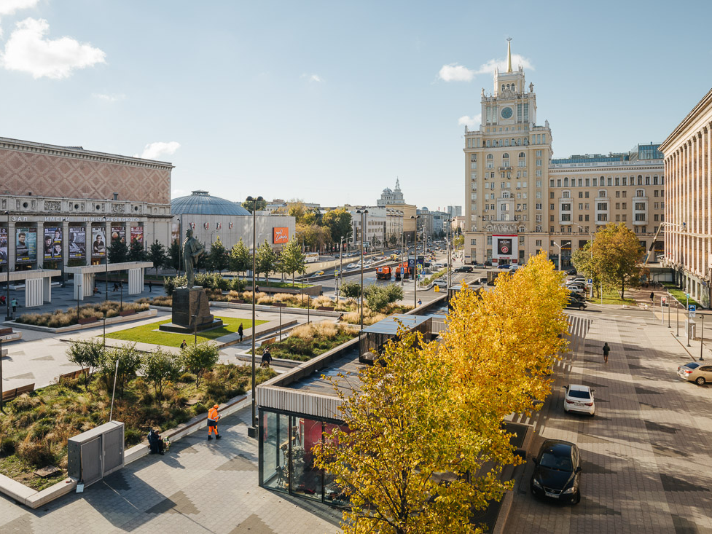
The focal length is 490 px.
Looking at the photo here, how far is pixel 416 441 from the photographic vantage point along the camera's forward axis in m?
9.19

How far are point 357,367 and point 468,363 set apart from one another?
5.32 m

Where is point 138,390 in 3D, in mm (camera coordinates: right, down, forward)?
(-9837, 5623, 22377)

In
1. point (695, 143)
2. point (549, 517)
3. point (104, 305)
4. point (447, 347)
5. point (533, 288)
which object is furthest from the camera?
point (695, 143)

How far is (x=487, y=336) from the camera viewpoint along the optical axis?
1530 centimetres

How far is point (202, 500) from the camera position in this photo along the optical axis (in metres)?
14.1

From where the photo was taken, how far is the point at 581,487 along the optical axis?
14878mm

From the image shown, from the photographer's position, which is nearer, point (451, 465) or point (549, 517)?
point (451, 465)

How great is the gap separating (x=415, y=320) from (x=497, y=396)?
913 cm

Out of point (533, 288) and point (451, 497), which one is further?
point (533, 288)

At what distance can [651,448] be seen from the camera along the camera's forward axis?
1755 cm

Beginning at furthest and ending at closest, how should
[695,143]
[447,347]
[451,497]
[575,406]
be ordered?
[695,143] > [575,406] > [447,347] > [451,497]

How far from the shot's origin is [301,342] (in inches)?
1196

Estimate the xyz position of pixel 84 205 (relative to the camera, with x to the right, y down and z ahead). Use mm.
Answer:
(-37649, -8575, 68594)

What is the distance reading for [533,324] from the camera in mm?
21817

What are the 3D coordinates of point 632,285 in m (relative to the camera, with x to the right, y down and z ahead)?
(31.74, 2.18, 55.21)

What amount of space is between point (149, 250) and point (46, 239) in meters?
15.8

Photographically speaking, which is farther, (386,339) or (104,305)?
(104,305)

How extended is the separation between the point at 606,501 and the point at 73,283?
66.8 metres

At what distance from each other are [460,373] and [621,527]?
18.5ft

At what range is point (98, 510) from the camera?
45.2 ft

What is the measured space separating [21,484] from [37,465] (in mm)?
1331

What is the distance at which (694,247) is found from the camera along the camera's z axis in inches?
2173
